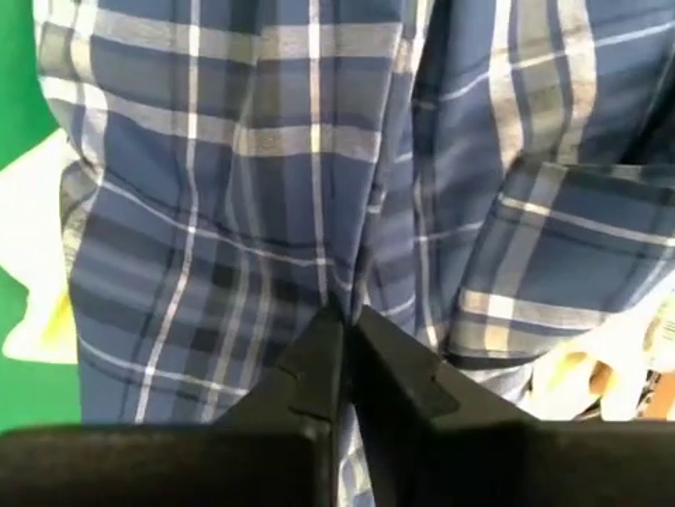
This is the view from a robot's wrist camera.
So how far away from us is pixel [276, 344] in this picture?
(a) 4.3 centimetres
(b) 7.2 centimetres
(c) 2.5 centimetres
(d) 12.1 centimetres
Answer: (d) 12.1 centimetres
So how far away from us is pixel [297, 396] in this picture?
(a) 6.2 centimetres
(b) 8.9 centimetres
Answer: (a) 6.2 centimetres
So how far away from us is pixel [159, 149] in this picture?
(a) 11.0 centimetres
(b) 7.2 centimetres
Answer: (a) 11.0 centimetres
